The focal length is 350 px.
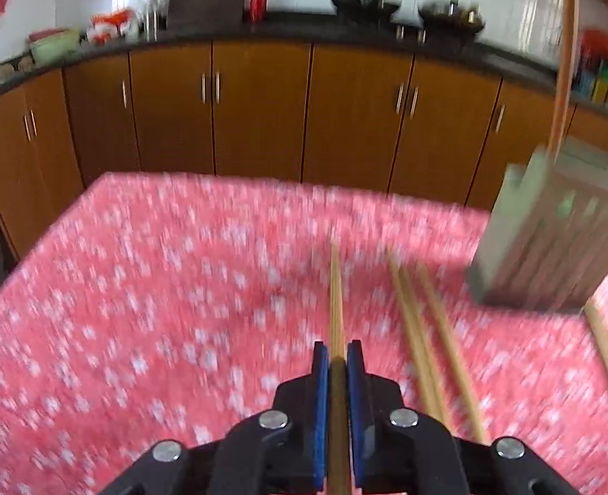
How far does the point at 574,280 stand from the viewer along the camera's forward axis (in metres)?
0.232

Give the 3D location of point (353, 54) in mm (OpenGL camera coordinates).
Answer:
(165, 714, -1122)

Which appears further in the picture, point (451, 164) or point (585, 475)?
point (451, 164)

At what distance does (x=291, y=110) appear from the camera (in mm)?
1276

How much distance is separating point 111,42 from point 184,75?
1.947 ft

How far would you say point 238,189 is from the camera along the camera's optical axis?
0.384 meters

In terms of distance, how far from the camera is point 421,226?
0.352 m

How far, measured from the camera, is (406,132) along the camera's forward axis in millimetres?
1295

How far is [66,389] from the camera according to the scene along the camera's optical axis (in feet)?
0.592

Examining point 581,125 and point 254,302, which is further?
point 581,125

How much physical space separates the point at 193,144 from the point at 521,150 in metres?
1.432

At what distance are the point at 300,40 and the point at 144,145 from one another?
2.632 feet

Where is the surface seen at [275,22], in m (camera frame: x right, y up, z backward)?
(-0.160, 1.080, -1.407)

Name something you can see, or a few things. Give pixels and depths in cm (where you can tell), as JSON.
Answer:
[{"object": "perforated grey utensil holder", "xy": [557, 239], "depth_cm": 21.0}, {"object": "bamboo chopstick", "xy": [336, 295]}, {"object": "red floral tablecloth", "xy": [115, 323], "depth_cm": 23.0}]

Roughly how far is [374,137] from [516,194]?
3.878 ft

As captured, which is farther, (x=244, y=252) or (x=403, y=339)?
(x=244, y=252)

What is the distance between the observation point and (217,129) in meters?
1.339

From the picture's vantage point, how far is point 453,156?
4.370 feet
